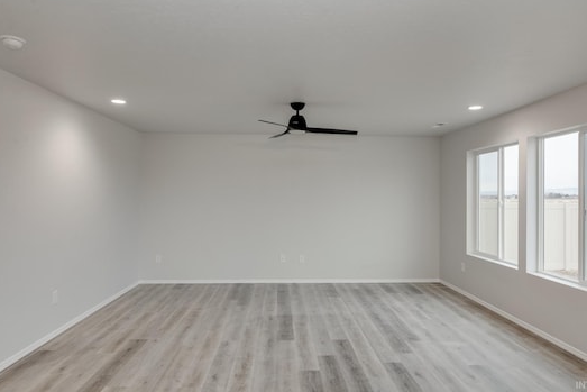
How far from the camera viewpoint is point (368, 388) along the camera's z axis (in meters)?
2.77

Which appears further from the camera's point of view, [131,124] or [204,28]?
[131,124]

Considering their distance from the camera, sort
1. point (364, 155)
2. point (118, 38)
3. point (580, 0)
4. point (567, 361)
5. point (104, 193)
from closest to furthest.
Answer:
point (580, 0) → point (118, 38) → point (567, 361) → point (104, 193) → point (364, 155)

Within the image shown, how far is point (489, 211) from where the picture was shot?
4.99 metres

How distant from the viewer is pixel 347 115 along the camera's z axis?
14.8ft

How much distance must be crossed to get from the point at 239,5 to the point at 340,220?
4.64m

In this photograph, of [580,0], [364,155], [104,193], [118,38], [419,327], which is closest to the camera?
[580,0]

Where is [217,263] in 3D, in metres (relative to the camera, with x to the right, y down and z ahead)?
(-1.29, 1.14, 6.07)

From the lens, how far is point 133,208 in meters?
5.78

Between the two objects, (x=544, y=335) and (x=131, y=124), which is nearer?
(x=544, y=335)

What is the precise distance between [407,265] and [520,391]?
3496 mm

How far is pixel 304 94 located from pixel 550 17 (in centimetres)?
213

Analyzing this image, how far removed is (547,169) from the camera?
3895 mm

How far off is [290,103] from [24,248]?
2948 millimetres

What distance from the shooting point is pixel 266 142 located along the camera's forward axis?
6.04 metres

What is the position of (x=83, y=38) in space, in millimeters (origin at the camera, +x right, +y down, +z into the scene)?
(-1396, -1049, 2334)

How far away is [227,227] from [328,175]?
1.95 meters

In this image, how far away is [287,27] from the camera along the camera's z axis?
2.12 metres

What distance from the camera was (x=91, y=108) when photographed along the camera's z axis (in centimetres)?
435

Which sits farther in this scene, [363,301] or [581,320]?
[363,301]

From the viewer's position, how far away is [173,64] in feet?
9.18

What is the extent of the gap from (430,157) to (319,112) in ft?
9.19

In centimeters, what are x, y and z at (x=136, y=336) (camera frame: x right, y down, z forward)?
(-165, 147, 381)
